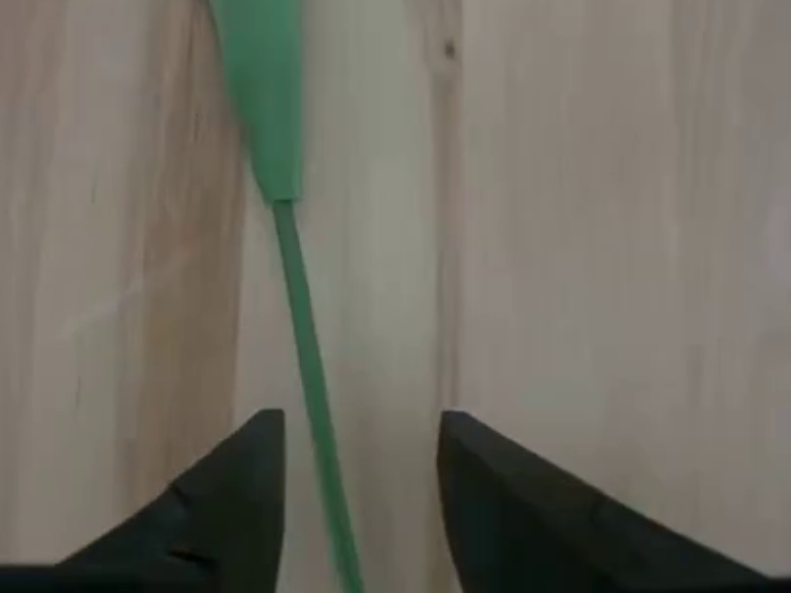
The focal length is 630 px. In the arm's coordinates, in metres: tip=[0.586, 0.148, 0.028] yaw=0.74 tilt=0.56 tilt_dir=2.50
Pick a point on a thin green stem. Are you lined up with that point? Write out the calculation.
Thin green stem: pixel (302, 321)
Spot straight below the gripper: (370, 433)
Error right in the picture ≈ -0.014 m
Error up in the picture ≈ 0.023 m
Picture right, in the arm's axes = (cos(yaw), sin(yaw)) = (cos(0.74), sin(0.74)) = (0.738, 0.674)
Picture up, in the arm's axes = (-sin(yaw), cos(yaw)) = (-0.674, 0.738)
Move = error right · picture right + error up · picture up = -0.014 · (0.738, 0.674) + 0.023 · (-0.674, 0.738) = (-0.026, 0.008) m
Target = tip + move = (0.586, 0.148) + (-0.026, 0.008) = (0.560, 0.156) m
Distance to move = √((-0.026)² + 0.008²) = 0.027 m
Lined up (within 0.02 m)? 0.027 ≥ 0.02, so no
